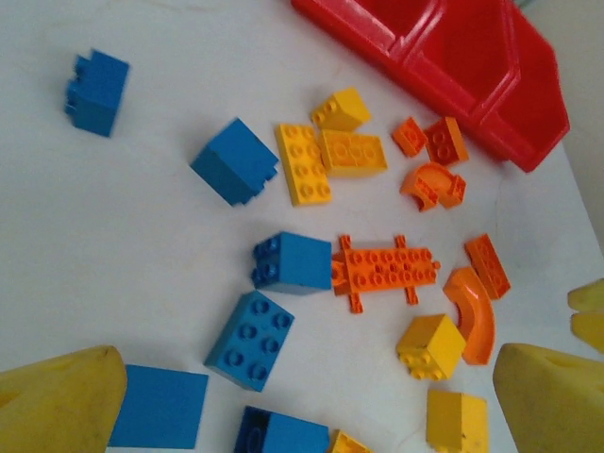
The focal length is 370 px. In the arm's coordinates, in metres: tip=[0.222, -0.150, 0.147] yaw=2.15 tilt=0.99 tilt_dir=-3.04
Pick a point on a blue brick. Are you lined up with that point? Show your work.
Blue brick: pixel (243, 354)
Spot straight below the gripper: (182, 369)
Error right in the picture ~ 0.035 m
Error up in the picture ~ 0.008 m
Picture right, in the arm's axes = (cos(yaw), sin(yaw)) = (cos(2.15), sin(2.15)) = (-0.547, 0.837)
Picture up, in the arm's axes = (-sin(yaw), cos(yaw)) = (-0.837, -0.547)
Move = error right * picture right + error up * picture up = 0.035 * (-0.547, 0.837) + 0.008 * (-0.837, -0.547) = (-0.026, 0.025) m
Goal = tip + move = (0.222, -0.150) + (-0.026, 0.025) = (0.196, -0.125) m
Distance to move = sqrt((-0.026)**2 + 0.025**2) = 0.036 m
Lined up (within 0.02 m)? 0.036 >= 0.02, so no
